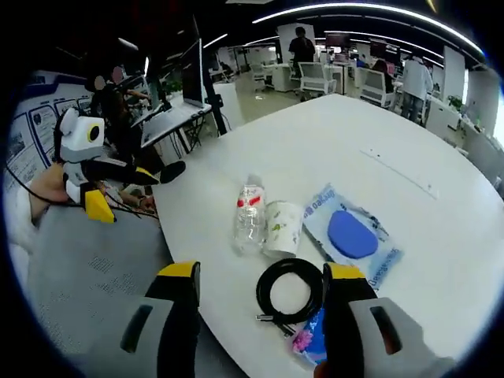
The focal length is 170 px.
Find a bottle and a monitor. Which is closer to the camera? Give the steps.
Bottle: pixel (250, 216), depth ≈ 27.8 cm
Monitor: pixel (193, 75), depth ≈ 44.4 cm
Comparison: 27.8 < 44.4
Answer: bottle
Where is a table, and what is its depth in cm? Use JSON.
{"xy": [378, 134], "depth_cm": 49.0}
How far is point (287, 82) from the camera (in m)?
3.385
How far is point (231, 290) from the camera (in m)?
0.238
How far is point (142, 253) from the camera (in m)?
0.263
